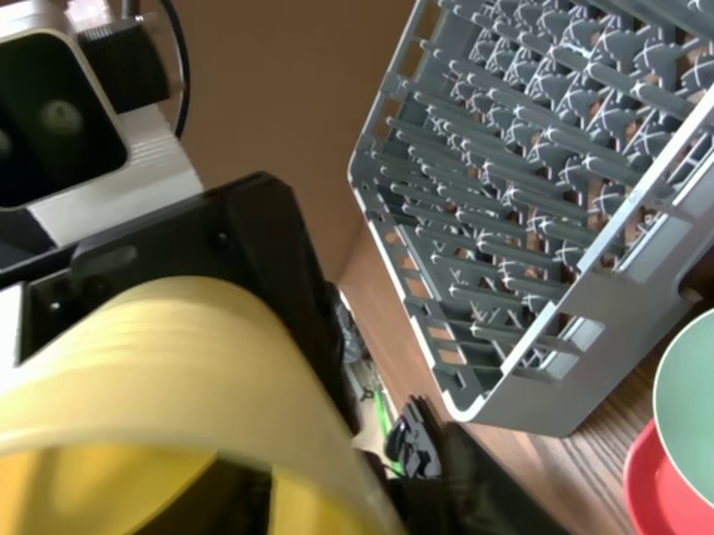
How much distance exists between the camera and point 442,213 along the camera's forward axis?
0.583 m

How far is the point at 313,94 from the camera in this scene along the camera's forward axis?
74.2cm

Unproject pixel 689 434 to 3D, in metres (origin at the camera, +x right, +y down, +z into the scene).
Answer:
(0.201, 0.101, 0.289)

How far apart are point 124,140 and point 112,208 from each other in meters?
0.025

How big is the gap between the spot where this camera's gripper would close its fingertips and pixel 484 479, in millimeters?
33

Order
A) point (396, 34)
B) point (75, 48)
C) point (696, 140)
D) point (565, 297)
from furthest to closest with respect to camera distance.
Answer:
point (396, 34)
point (565, 297)
point (696, 140)
point (75, 48)

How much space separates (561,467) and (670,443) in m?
0.138

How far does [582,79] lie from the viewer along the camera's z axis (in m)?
0.439

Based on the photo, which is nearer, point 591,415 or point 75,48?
point 75,48

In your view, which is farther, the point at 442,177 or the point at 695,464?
the point at 442,177

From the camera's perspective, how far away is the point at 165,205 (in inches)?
6.35

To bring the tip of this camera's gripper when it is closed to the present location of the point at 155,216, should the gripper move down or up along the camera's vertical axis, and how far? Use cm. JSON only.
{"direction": "up", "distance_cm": 5.1}

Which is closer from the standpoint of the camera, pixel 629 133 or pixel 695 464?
pixel 695 464

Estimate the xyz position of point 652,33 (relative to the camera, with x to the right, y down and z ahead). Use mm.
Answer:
(241, -191, 390)

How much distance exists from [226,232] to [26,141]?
5.9cm

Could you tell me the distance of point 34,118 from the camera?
0.422ft

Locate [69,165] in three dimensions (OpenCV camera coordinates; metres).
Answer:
(-0.085, -0.030, 0.140)

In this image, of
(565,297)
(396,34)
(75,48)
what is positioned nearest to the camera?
(75,48)

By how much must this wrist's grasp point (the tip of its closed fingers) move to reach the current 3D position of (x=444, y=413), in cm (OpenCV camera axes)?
(10.4, 13.9, 47.6)

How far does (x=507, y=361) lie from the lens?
34.8 centimetres

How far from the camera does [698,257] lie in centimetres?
30.5

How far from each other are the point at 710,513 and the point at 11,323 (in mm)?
382

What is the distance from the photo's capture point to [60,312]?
15.6 centimetres

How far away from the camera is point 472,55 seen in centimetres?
60.7

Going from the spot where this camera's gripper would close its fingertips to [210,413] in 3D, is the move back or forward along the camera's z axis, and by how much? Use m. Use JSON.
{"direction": "back", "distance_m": 0.031}

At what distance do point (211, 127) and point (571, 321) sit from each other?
605 mm

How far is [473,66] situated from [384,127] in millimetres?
154
